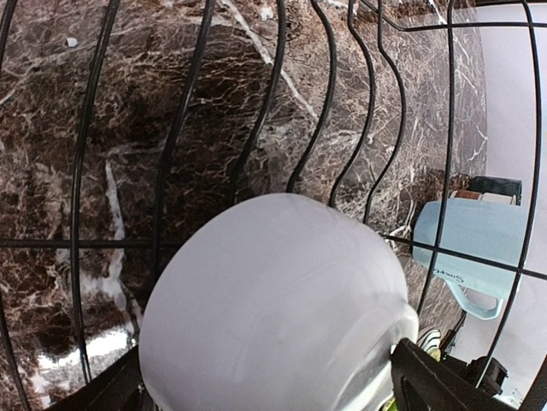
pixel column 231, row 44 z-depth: 11.3 cm
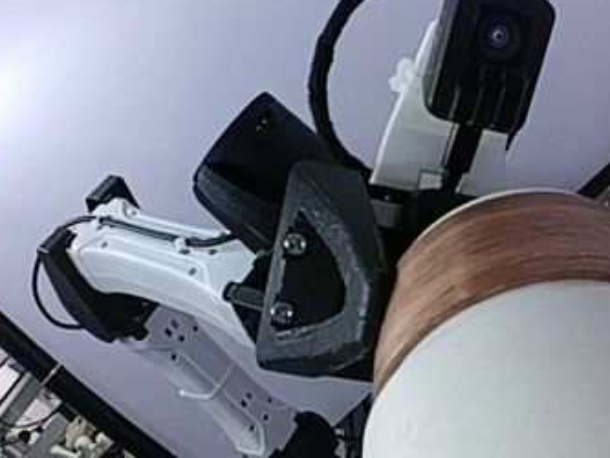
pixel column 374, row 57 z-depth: 77.4 cm
